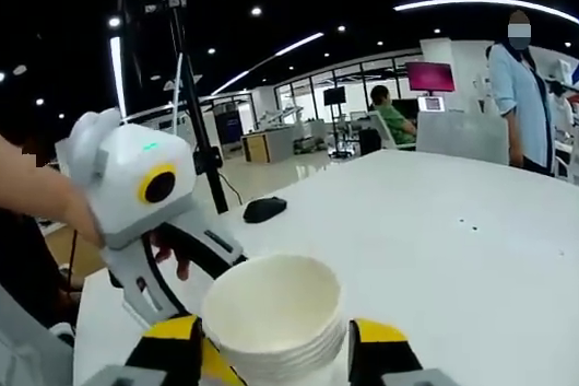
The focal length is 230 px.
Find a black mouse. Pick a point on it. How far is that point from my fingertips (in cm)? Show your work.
Where the fingertips would meet: at (292, 301), depth ≈ 12.8 cm
Black mouse: at (264, 209), depth ≈ 48.8 cm
Ahead = object depth - fingertip depth = 48.8 - 12.8 = 36.0 cm
Right of the fingertips ≈ -3.0 cm
Down from the fingertips ≈ -5.3 cm
Straight-line distance = √(ahead² + right² + down²) = √(36.0² + (-3.0)² + (-5.3)²) = 36.5 cm
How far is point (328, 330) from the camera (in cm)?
8.1
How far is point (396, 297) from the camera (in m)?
0.215
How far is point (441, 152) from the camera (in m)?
0.740
